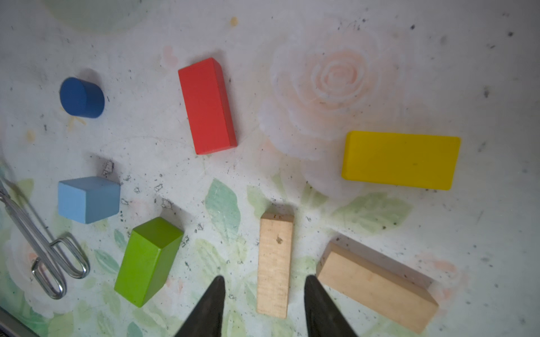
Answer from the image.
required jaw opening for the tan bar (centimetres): 2.5
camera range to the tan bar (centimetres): 14.5
